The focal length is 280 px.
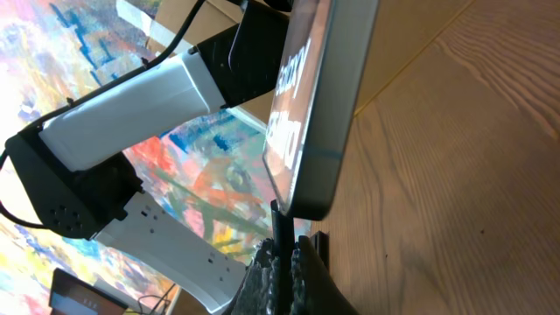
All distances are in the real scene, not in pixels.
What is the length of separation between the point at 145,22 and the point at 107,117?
668mm

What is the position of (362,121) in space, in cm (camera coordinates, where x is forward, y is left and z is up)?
(76.0, -22.8, 9.3)

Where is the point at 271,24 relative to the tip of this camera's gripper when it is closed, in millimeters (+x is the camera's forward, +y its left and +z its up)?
(115, 4, 132)

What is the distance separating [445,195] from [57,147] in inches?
18.30

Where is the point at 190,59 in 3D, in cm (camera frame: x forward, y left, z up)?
(22.1, 6.8, 7.5)

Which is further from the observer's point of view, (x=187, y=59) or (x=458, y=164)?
(x=458, y=164)

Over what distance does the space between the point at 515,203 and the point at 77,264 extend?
1994 mm

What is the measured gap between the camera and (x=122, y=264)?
1.53 m

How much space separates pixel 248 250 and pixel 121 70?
87.3 cm

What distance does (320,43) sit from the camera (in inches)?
1.98

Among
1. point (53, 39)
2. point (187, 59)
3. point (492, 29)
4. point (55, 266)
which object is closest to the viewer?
point (187, 59)

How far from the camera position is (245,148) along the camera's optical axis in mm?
969

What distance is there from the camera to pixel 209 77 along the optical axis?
0.23 m

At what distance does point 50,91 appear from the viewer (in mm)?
944

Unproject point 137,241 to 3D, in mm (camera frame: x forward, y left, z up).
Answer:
(324, 160, -97)

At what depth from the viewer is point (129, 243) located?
31.9cm

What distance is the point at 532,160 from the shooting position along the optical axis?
31.9cm

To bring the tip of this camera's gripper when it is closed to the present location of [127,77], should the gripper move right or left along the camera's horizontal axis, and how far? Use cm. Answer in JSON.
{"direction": "left", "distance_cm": 13.3}

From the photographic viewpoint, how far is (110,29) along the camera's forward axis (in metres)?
0.81

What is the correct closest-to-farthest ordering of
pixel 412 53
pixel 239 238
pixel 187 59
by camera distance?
1. pixel 187 59
2. pixel 412 53
3. pixel 239 238

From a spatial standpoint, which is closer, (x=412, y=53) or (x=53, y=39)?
(x=412, y=53)

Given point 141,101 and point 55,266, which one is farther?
point 55,266

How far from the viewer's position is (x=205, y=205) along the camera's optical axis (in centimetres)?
114.9

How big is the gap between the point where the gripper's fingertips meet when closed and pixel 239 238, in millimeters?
1198

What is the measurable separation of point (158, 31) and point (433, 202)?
794 millimetres

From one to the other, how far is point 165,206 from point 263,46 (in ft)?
3.65

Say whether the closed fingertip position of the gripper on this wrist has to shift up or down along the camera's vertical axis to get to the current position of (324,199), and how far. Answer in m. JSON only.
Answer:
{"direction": "up", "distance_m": 0.027}
